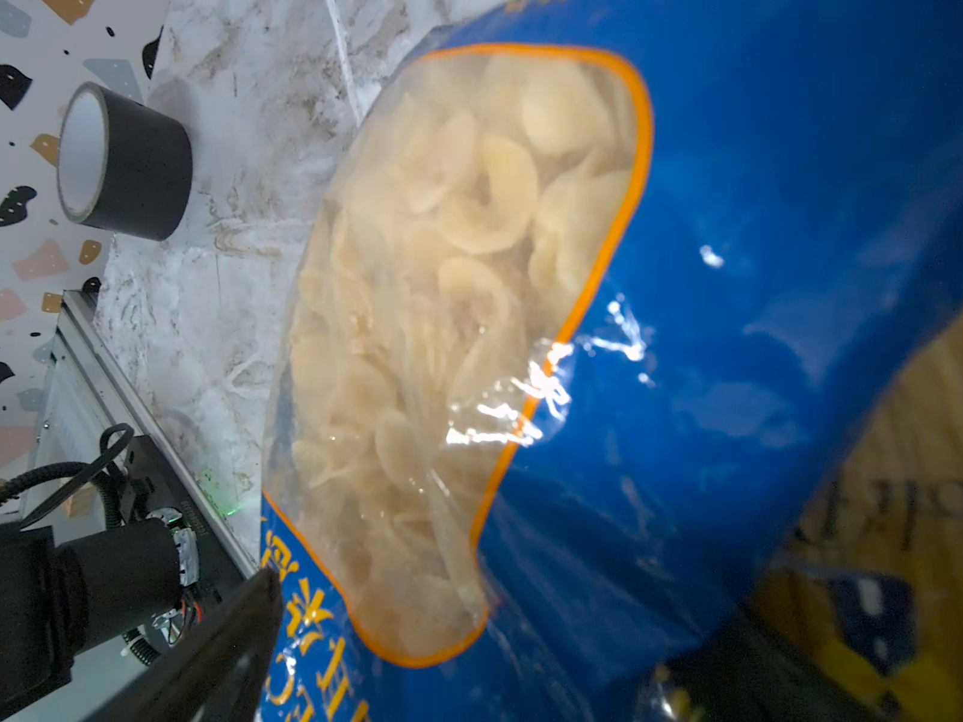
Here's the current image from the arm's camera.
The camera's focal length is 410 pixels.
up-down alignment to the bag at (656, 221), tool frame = 0.08m up
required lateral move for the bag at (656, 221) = Right
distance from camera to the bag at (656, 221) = 0.06m
